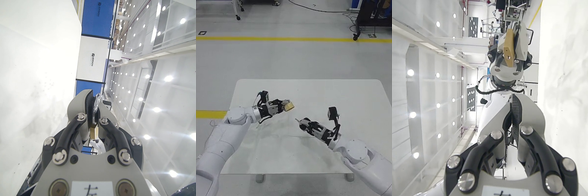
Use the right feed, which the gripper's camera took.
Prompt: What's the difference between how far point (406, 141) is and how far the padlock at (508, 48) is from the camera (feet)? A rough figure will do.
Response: 11 ft

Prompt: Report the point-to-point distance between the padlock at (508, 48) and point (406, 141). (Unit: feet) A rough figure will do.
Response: 14 ft

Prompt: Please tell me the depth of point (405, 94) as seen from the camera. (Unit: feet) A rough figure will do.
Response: 11 ft

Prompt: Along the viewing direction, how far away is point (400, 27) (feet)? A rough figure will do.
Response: 9 ft

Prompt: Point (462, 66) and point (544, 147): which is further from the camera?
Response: point (462, 66)

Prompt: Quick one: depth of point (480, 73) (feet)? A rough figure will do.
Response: 20 ft

